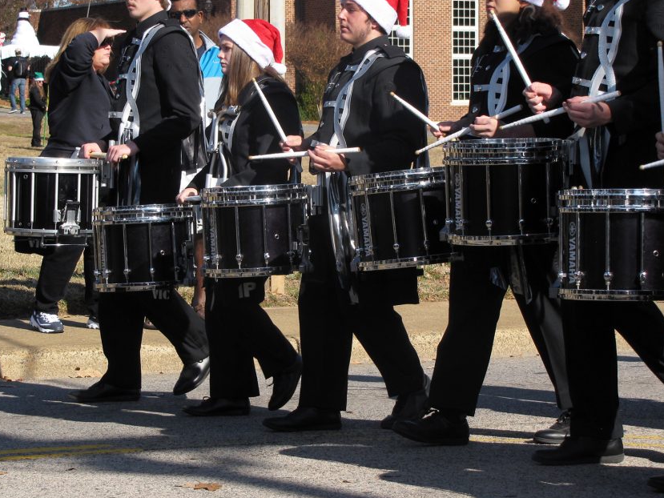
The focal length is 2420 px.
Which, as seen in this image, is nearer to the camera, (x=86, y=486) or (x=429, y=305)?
(x=86, y=486)

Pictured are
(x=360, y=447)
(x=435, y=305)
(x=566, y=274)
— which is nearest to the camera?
(x=566, y=274)

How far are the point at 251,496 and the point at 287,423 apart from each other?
7.43ft

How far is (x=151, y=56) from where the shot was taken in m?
13.0

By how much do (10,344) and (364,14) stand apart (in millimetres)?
4891

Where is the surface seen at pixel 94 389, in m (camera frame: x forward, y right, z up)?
(13.51, -1.33, -0.79)

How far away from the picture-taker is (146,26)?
520 inches

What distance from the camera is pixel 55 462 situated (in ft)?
35.6

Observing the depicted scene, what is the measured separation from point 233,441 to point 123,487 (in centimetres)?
172

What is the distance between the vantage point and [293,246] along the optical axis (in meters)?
11.5

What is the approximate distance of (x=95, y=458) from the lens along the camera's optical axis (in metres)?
11.0

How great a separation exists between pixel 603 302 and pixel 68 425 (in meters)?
3.53

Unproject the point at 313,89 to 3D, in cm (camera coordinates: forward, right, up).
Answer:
(7563, -58, 500)

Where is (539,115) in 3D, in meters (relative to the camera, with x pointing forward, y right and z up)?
(10.09, 0.87, 0.56)

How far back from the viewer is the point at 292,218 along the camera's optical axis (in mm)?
11484

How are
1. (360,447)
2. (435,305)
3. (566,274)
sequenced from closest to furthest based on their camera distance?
(566,274), (360,447), (435,305)

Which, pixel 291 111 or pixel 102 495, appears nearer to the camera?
pixel 102 495

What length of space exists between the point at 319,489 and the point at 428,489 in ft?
1.44

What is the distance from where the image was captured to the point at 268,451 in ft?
36.7

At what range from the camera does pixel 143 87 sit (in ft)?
43.0

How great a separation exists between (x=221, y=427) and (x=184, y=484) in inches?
90.5

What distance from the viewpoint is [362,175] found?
35.3ft

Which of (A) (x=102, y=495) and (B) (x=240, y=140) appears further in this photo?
(B) (x=240, y=140)
